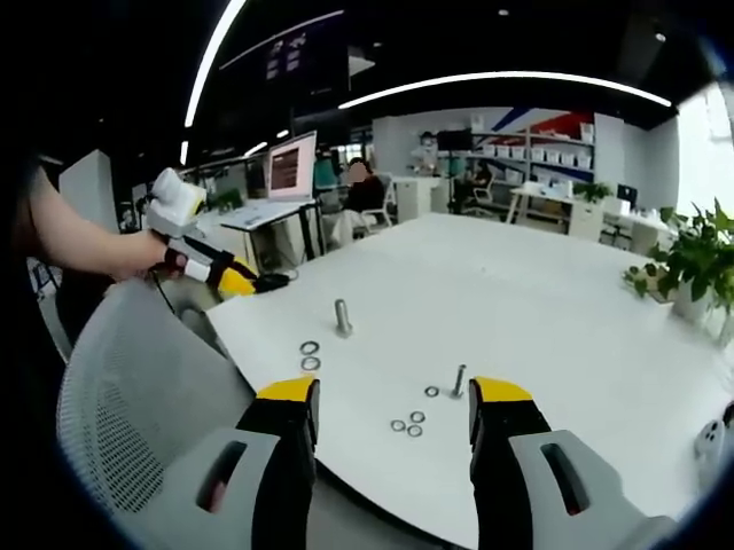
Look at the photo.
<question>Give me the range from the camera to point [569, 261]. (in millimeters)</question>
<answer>638 millimeters, roughly.</answer>
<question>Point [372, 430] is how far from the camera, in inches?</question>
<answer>Depth: 9.8 inches.</answer>
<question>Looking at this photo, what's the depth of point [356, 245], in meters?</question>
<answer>0.872 meters.</answer>
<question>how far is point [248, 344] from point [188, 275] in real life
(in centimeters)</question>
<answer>Straight line: 21.0 centimeters.</answer>
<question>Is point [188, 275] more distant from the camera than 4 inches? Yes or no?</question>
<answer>yes</answer>
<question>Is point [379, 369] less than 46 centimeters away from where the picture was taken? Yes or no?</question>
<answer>yes</answer>
